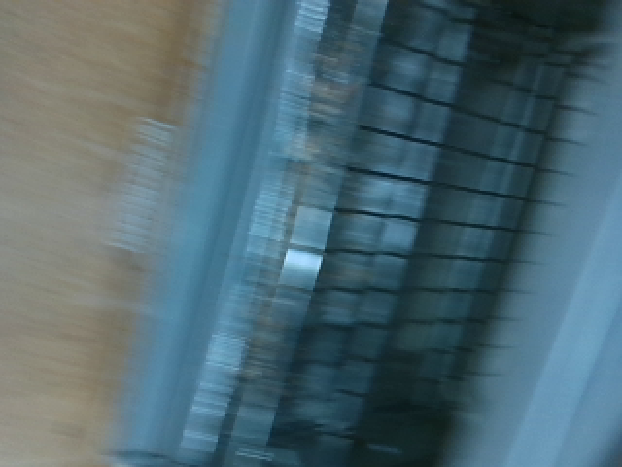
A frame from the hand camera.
Depth reading at the point at <586, 368> in metres?

0.192

Depth reading at the point at <187, 279> in metres?

0.296

Depth reading at the point at <156, 187> in metres?

0.332

Depth reading at the point at <558, 279> in metres?

0.182

Depth reading at the point at <574, 253> in metres?

0.180

Depth reading at the point at <552, 325> in metres?

0.182

